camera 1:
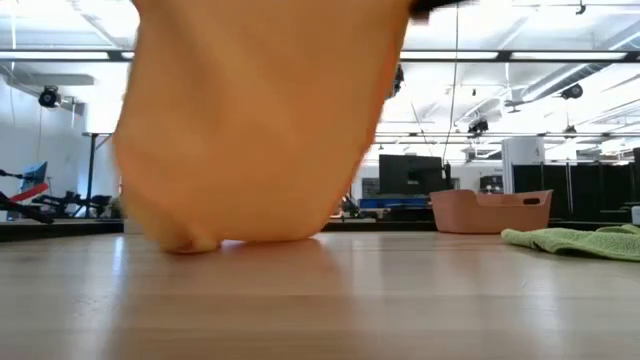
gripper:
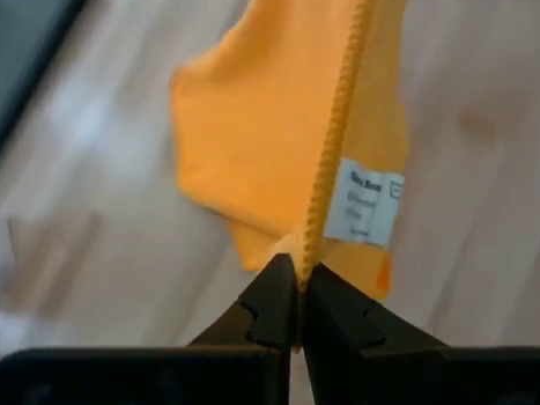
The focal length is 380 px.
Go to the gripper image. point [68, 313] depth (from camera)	15.6 inches.
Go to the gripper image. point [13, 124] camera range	19.3 inches.
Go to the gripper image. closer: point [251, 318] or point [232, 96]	Point [251, 318].
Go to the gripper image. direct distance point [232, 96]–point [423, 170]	7.9 inches.
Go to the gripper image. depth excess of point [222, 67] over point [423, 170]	2.7 inches.
